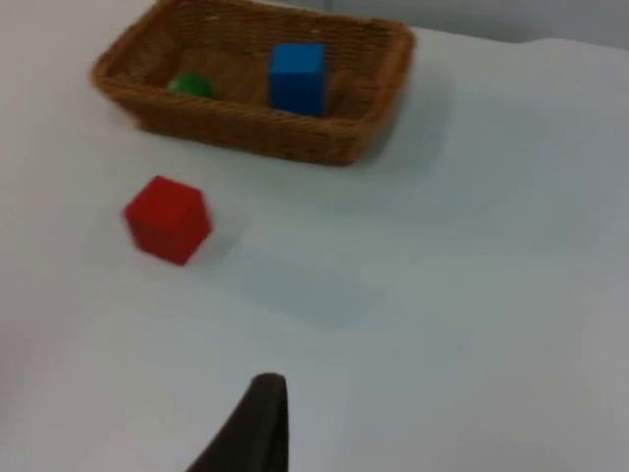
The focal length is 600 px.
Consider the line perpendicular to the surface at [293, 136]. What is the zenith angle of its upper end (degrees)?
69°.
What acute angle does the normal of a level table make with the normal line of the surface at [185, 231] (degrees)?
89°.
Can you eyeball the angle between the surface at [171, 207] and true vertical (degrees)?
90°.
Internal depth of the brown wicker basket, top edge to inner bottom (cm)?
5 centimeters.
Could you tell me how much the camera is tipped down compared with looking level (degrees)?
48°.
